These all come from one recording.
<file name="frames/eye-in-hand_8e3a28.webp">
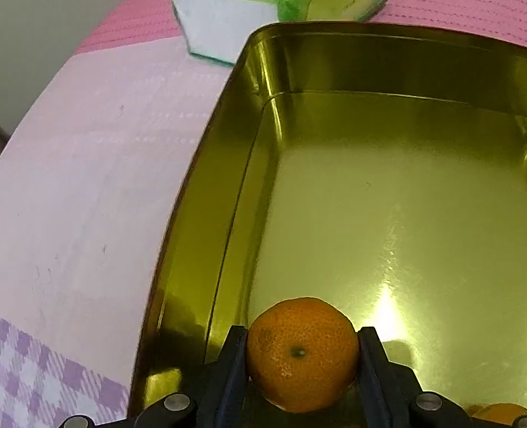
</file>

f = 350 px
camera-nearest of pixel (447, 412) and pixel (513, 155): pixel (447, 412)
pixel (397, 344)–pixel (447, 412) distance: 2.2 inches
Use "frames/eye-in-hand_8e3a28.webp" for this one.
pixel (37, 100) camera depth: 11.0 inches
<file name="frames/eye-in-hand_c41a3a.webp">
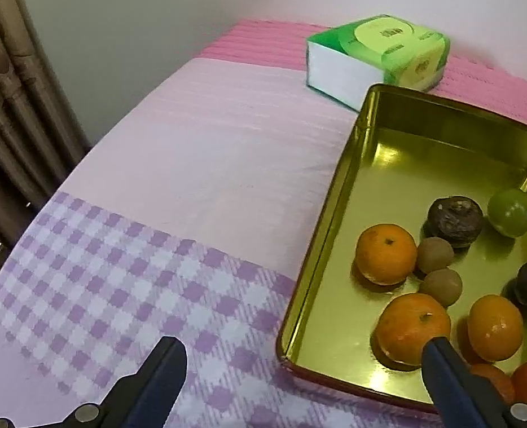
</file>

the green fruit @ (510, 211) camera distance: 7.9 inches
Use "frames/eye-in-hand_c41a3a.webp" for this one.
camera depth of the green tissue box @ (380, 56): 10.7 inches
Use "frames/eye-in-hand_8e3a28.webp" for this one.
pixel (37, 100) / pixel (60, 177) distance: 5.6 inches
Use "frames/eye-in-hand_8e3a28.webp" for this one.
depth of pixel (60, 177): 8.2 inches
